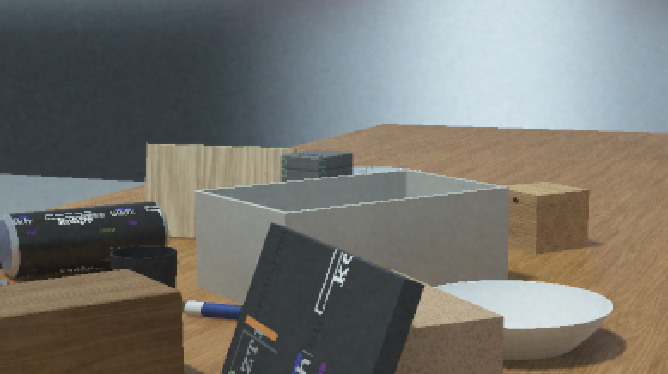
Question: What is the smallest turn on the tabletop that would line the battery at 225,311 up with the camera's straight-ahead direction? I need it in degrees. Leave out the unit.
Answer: 68

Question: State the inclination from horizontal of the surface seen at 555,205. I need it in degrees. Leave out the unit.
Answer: 90

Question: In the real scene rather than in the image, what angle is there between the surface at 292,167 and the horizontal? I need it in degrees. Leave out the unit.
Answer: 90

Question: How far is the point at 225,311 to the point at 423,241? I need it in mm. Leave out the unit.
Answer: 164

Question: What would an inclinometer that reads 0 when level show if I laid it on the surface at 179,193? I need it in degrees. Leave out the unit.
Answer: 79

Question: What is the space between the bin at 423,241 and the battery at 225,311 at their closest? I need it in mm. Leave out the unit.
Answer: 20

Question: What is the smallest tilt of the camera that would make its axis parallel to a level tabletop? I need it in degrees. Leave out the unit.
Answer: 8

